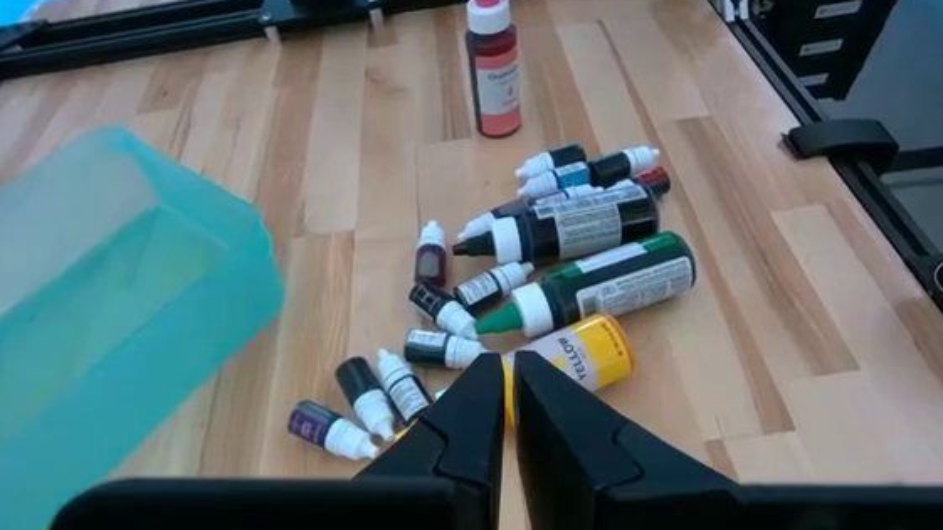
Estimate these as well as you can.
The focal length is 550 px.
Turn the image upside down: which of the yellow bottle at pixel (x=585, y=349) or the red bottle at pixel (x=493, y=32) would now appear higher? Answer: the yellow bottle
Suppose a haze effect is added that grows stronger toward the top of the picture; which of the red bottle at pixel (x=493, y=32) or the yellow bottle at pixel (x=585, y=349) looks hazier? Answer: the red bottle
